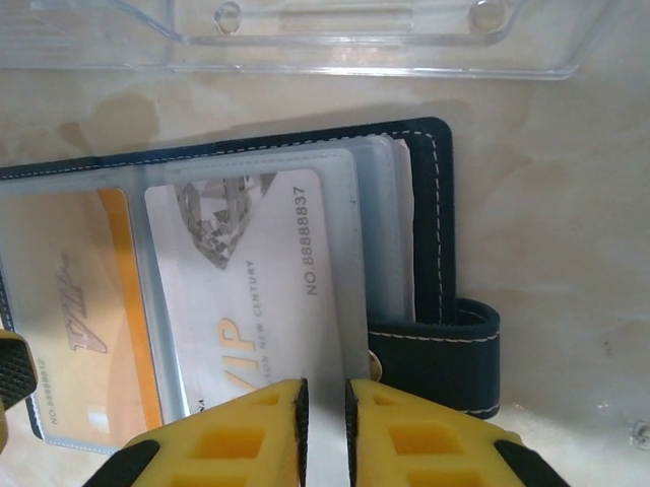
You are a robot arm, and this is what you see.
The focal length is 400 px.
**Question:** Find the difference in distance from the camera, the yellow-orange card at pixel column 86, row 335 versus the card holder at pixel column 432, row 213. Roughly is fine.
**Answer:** 4 centimetres

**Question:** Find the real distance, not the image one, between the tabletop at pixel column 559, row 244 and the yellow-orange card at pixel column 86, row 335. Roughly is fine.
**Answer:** 14 centimetres

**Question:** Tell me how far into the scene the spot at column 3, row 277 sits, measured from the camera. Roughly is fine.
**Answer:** 13 centimetres

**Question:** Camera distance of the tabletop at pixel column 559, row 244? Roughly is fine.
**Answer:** 9 centimetres

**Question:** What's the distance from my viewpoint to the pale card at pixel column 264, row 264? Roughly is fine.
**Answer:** 9 centimetres

